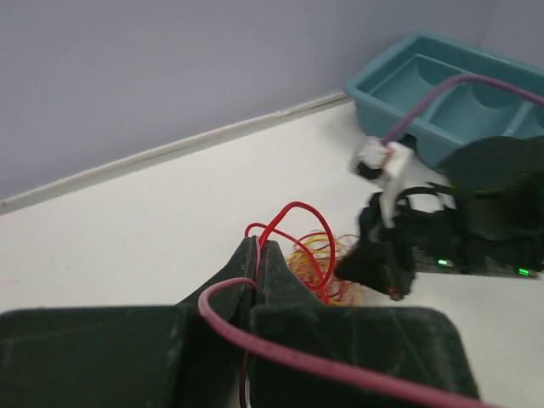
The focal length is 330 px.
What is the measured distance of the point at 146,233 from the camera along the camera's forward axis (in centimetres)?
48.5

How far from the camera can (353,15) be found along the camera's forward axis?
1.949 ft

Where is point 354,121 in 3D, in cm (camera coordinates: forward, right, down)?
(64.9, 15.7, -17.1)

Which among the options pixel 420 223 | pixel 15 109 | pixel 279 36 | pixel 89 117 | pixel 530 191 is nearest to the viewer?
pixel 530 191

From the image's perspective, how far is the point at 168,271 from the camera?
0.448m

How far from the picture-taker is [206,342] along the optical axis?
0.152ft

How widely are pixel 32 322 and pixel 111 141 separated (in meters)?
0.586

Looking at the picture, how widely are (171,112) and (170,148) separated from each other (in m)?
0.065

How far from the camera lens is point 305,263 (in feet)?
1.463

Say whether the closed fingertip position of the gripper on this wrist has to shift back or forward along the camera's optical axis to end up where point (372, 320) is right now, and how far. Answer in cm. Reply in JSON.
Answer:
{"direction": "back", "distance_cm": 11.6}

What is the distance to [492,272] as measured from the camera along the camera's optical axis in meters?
0.271

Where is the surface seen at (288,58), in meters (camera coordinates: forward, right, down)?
(0.596, 0.025, -0.271)

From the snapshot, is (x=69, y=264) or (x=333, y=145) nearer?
(x=69, y=264)

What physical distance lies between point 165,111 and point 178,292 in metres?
0.306

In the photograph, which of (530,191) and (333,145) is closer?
(530,191)

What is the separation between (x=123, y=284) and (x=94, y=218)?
5.06 inches

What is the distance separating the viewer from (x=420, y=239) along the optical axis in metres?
0.300

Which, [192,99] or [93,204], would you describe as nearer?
[93,204]

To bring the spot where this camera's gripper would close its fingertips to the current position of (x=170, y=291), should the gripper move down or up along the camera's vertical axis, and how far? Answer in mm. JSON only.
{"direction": "down", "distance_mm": 91}

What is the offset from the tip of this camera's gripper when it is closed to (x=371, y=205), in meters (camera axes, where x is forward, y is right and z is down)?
(0.174, 0.100, -0.020)

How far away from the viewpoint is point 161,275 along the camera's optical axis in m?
0.444

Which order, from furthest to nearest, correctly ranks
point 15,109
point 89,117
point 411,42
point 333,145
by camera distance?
1. point 411,42
2. point 333,145
3. point 89,117
4. point 15,109

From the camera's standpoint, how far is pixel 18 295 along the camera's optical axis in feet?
1.393

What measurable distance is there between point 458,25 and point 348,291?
0.692 metres

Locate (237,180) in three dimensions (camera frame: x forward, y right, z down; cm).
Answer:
(55.1, -6.1, -4.7)

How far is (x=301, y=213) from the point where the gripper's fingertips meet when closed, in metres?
0.364

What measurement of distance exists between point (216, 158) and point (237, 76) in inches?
5.74
